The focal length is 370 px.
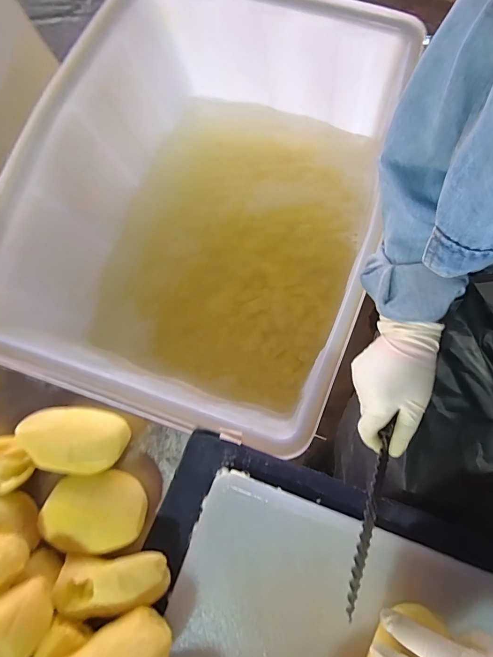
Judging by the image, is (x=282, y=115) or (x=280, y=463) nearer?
(x=280, y=463)

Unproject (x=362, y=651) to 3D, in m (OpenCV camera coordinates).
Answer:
(0.113, 0.297, 0.352)

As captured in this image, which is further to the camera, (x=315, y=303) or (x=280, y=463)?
(x=315, y=303)

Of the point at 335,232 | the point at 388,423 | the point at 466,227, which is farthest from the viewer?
the point at 335,232

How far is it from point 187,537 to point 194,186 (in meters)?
0.863

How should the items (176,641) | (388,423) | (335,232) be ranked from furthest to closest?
(335,232) → (176,641) → (388,423)

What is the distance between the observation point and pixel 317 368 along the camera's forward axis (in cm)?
58.9

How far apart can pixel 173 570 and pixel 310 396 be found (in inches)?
10.89

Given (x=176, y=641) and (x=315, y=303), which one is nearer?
(x=176, y=641)

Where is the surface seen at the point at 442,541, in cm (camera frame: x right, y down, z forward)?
(20.7, 21.8, 37.1)

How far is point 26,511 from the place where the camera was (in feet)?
1.393

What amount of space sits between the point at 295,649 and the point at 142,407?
36.5cm

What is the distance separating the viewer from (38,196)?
812 millimetres

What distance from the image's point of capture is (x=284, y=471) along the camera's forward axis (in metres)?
0.412

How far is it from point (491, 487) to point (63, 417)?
1.549ft

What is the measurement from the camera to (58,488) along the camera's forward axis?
1.343ft

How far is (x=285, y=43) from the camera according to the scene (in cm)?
81.3

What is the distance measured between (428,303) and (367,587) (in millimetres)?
282

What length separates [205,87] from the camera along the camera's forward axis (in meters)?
1.009

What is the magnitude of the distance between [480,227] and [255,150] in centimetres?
94.5

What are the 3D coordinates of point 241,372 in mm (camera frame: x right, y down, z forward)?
(2, 106, 957)

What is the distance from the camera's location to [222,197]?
102.6 centimetres

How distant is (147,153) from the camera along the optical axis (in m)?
1.025
